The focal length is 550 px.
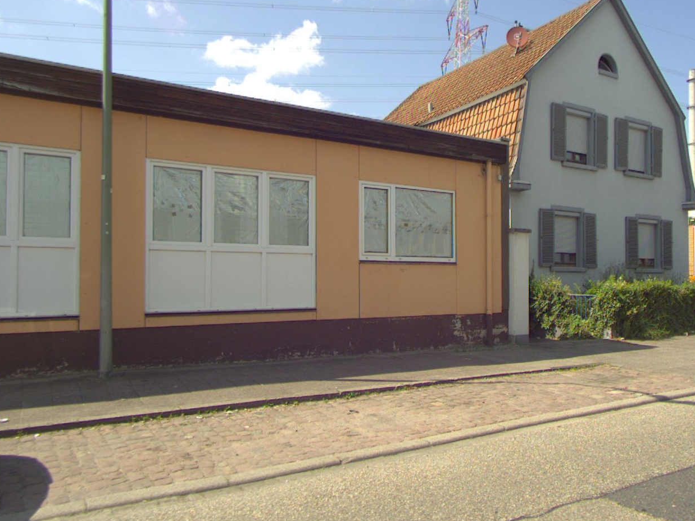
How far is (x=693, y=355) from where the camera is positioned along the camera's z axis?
9872mm

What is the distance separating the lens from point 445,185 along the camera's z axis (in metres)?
10.9

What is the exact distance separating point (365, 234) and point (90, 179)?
4.56 m

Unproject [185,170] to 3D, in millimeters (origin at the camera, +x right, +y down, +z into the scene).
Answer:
(-2455, -1305, 8430)

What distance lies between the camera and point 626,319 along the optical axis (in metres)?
13.5

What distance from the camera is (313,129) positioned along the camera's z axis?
9.41 m

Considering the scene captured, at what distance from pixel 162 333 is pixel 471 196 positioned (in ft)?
21.3

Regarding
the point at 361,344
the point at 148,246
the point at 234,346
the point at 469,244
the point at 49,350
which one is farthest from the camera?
the point at 469,244

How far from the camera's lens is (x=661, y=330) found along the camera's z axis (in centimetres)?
1347

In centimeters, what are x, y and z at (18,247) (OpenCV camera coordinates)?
(-426, -17, 725)

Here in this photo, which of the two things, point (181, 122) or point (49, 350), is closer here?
point (49, 350)

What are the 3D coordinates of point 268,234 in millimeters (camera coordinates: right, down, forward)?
(-1290, -402, 9091)

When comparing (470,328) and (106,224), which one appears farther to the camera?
(470,328)

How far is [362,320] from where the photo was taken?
986 centimetres

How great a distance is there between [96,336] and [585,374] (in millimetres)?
7005

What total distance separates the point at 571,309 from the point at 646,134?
28.4 feet

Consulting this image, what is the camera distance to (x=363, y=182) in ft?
33.0

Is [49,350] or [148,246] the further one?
[148,246]

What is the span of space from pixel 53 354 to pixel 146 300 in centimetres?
135

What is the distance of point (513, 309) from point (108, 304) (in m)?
7.84

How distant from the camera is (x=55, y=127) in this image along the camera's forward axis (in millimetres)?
7464

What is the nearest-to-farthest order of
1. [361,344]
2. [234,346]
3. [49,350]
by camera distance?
[49,350] < [234,346] < [361,344]

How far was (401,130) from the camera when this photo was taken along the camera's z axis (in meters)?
10.2
